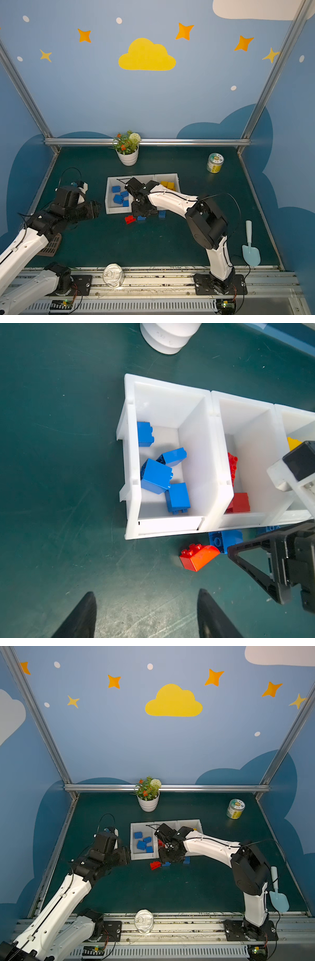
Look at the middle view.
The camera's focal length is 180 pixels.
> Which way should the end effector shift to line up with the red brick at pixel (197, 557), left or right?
right
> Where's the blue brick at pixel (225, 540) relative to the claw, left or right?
right
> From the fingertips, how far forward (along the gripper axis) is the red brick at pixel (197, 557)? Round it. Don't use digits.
twelve centimetres
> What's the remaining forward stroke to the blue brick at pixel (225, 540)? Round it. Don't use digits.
fourteen centimetres
